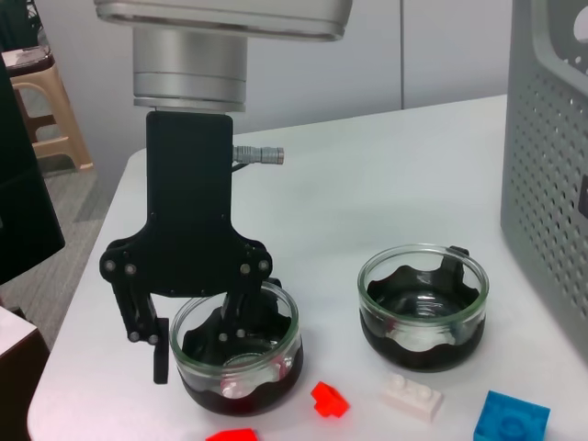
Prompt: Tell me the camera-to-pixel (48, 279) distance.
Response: Somewhere near 1682 mm.

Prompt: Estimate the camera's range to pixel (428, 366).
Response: It's about 322 mm away.

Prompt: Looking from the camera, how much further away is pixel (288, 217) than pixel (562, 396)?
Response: Pixel (288, 217) is farther by 184 mm.

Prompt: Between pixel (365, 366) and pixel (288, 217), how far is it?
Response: About 182 mm, straight-line.

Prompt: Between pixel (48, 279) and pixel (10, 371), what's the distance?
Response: Straight line: 1056 mm.

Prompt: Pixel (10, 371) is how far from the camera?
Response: Roughly 701 mm.

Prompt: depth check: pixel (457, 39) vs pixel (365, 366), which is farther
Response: Pixel (457, 39), I'd say.

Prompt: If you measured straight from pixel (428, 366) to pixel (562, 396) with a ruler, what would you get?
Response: It's about 72 mm.

